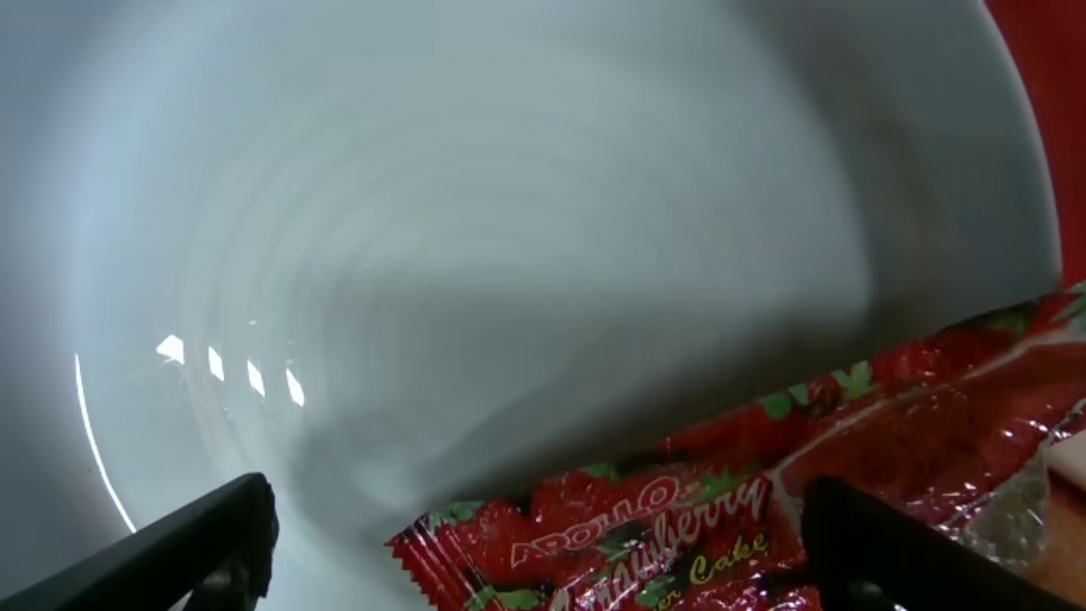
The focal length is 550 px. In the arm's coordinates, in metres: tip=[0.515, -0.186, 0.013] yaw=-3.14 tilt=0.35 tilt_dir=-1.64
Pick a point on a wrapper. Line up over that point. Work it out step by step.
Wrapper: pixel (657, 528)
Going straight down, the gripper lands at: (538, 497)
Offset right in the picture ~ 0.020 m
Offset up in the picture ~ -0.003 m
Picture right, in the arm's axes = (cos(yaw), sin(yaw)) = (cos(-3.14), sin(-3.14)) = (-1.000, -0.002)
Picture up, in the arm's axes = (-sin(yaw), cos(yaw)) = (0.002, -1.000)
Move = offset right * picture right + offset up * picture up = 0.020 * (-1.000, -0.002) + (-0.003) * (0.002, -1.000) = (-0.020, 0.003) m
Goal = tip + move = (0.515, -0.186) + (-0.020, 0.003) = (0.495, -0.183) m
Length of the move = sqrt((-0.020)**2 + 0.003**2) = 0.02022 m
Lined up before moving (within 0.02 m)? 0.02022 >= 0.02, so no
